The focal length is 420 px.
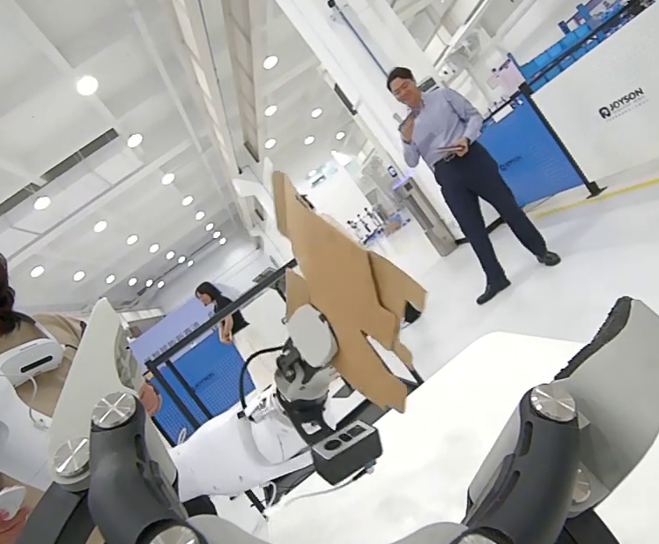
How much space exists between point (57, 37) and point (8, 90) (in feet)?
1.892

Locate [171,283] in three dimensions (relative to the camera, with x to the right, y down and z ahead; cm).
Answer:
(-211.7, 19.7, 561.1)

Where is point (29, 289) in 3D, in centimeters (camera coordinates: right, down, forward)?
(-374.3, 24.6, 528.9)

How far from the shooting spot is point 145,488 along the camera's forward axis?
0.073 m

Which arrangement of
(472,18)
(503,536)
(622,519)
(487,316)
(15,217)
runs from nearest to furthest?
(503,536) < (622,519) < (487,316) < (15,217) < (472,18)

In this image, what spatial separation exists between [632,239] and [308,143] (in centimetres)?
439.8

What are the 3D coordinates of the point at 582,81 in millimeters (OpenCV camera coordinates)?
(1881, -1418, 3059)

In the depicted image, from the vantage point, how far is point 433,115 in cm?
270.3

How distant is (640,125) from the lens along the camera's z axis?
113.30 inches

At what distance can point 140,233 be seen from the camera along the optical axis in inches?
229.88

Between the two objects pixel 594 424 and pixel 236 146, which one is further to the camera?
pixel 236 146

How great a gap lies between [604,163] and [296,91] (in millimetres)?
3795

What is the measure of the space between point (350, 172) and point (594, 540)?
219.62 inches

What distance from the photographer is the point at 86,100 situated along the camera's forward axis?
12.981 feet

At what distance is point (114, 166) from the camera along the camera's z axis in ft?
15.870

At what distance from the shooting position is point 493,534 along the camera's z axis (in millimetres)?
62

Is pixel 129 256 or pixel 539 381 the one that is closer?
pixel 539 381

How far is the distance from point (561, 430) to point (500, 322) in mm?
2773

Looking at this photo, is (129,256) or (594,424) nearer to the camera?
(594,424)

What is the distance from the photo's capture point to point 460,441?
62.7 centimetres

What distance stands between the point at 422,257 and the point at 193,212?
3.238 m

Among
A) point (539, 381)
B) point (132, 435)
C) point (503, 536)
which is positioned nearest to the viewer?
point (503, 536)

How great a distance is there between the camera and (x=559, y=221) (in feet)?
11.923
